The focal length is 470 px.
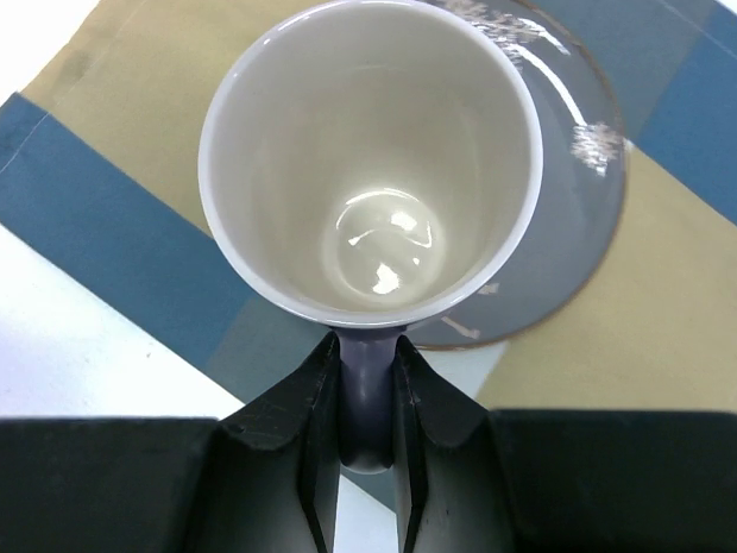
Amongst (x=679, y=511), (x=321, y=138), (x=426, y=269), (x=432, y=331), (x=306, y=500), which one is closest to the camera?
(x=679, y=511)

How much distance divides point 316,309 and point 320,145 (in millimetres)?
61

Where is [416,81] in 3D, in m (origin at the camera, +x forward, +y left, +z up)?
(0.128, -0.013, 0.054)

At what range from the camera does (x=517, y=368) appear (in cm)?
27.1

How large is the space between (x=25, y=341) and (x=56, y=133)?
0.122m

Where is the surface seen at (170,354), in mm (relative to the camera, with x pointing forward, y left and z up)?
(267, 114, -45)

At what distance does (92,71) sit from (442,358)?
10.49 inches

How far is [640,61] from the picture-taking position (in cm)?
28.9

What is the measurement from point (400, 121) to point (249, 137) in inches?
1.83

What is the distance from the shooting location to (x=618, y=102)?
28.6 cm

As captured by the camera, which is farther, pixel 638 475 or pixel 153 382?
pixel 153 382

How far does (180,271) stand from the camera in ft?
0.871

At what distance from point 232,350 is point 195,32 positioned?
0.191m

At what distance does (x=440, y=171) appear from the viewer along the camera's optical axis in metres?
0.148

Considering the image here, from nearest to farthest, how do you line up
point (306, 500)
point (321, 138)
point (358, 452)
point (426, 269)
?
1. point (306, 500)
2. point (358, 452)
3. point (321, 138)
4. point (426, 269)

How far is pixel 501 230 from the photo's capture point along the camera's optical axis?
11.6cm

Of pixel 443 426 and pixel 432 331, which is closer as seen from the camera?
pixel 443 426

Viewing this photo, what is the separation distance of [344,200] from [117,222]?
0.171 m

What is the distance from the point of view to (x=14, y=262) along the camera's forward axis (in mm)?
269

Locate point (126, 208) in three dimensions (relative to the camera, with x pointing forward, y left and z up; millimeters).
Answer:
(267, 139, 39)

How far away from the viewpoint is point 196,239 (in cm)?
26.6

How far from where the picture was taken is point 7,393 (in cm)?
26.4

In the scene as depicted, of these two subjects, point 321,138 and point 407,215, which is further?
point 407,215
